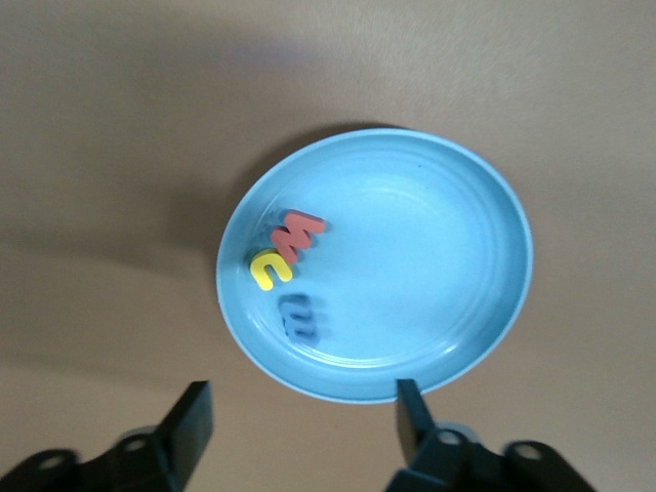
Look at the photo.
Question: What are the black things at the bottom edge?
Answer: The gripper's fingers

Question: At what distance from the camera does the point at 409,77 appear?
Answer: 219 mm

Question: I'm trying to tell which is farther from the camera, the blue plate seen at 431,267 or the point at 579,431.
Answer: the point at 579,431

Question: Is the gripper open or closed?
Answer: The gripper is open, with its two fingers well apart.

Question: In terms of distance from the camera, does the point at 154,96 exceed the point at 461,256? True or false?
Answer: false

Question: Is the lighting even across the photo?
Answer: No, the left side is more shadowed than the right.

